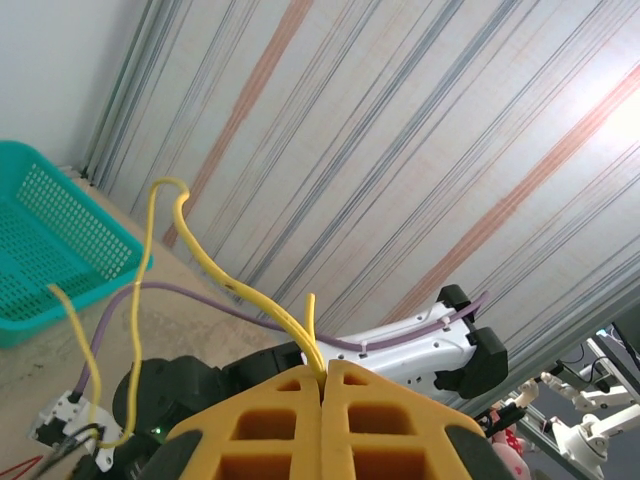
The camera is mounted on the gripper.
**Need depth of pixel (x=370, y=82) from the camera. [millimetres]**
712 mm

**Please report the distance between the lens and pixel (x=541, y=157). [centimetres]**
67.0 cm

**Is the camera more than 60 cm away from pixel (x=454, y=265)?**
Yes

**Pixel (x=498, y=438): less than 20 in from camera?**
No

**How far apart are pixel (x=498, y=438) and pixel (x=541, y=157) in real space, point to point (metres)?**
0.712 m

